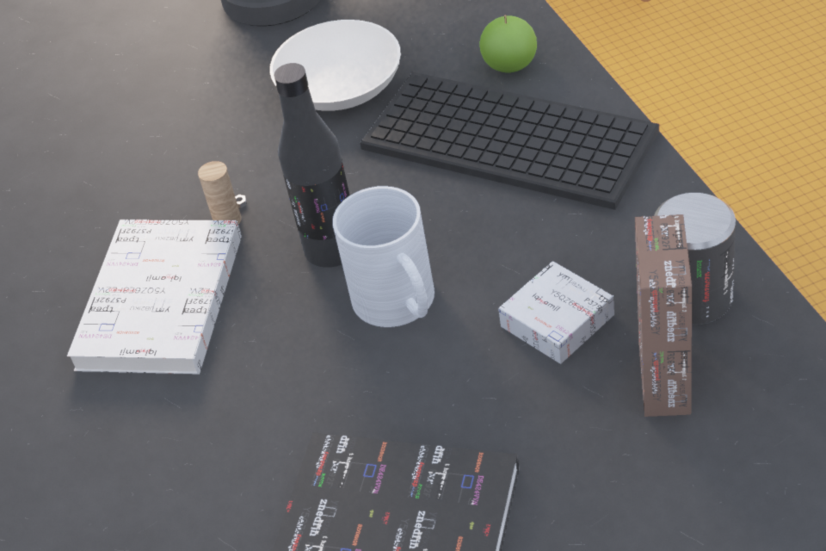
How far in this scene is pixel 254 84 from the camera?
1742mm

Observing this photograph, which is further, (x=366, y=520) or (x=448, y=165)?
(x=448, y=165)

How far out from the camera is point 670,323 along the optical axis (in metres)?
1.234

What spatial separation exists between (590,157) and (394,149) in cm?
21.6

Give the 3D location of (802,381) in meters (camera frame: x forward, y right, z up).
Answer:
(1.330, 0.353, -0.096)

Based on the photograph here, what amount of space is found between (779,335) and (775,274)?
0.079 metres

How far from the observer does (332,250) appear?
4.906 feet

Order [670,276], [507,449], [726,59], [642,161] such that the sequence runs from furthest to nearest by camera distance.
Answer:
[726,59] > [642,161] > [507,449] > [670,276]

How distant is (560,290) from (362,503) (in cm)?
29.4

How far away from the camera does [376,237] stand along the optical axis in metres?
1.466

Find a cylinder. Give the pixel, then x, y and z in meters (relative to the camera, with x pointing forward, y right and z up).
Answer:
[218,192], at (1.534, -0.203, 0.087)

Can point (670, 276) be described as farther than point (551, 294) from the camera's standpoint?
No

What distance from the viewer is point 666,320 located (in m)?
1.231

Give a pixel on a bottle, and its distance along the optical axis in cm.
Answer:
[310,167], 141.4 cm

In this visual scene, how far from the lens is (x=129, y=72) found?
1.792m

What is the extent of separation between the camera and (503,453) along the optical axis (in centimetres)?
129.1

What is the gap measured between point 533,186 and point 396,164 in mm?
162

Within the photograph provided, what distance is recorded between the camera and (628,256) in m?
1.467

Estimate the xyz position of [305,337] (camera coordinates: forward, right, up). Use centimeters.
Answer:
(144.9, -10.6, -6.2)
